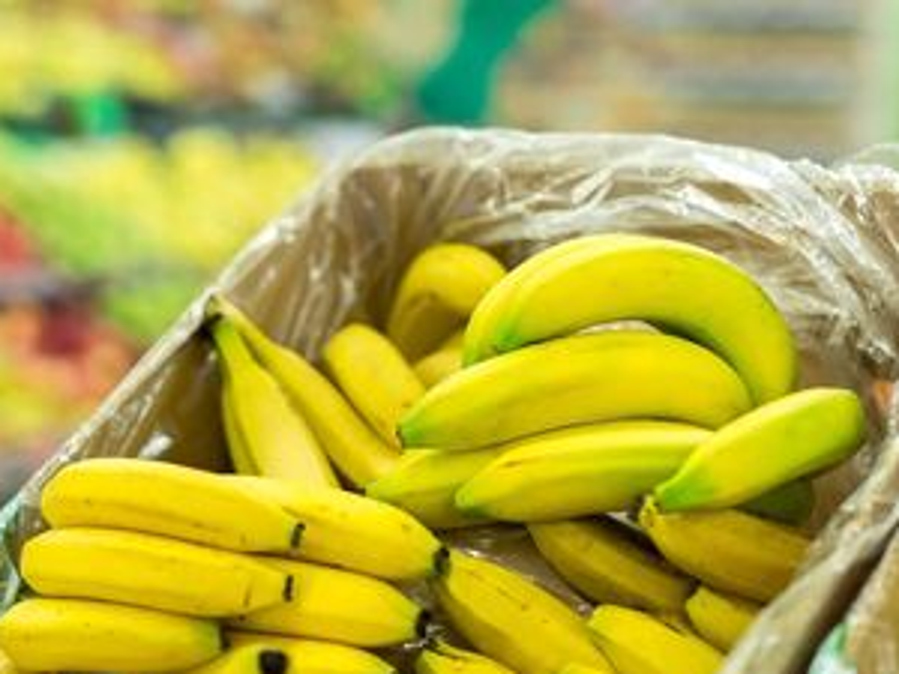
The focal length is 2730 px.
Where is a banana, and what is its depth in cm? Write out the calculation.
Pixel: (576, 390)
Opposite edges: (409, 411), (735, 372)
Span in pixels = √((735 - 409)² + (411 - 372)²) = 328 px
Actual span ≈ 17.0 cm
Distance = focal length × actual span / span in pixels = 2730 × 17.0 / 328 = 141.5 cm
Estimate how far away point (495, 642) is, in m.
1.394
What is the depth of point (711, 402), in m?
1.415
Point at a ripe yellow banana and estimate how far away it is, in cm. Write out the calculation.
Pixel: (639, 298)
Opposite edges: (495, 286), (783, 322)
Span in pixels = √((783 - 495)² + (322 - 286)²) = 290 px
Actual span ≈ 15.1 cm
Distance = focal length × actual span / span in pixels = 2730 × 15.1 / 290 = 142.1 cm
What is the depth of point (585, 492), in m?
1.391
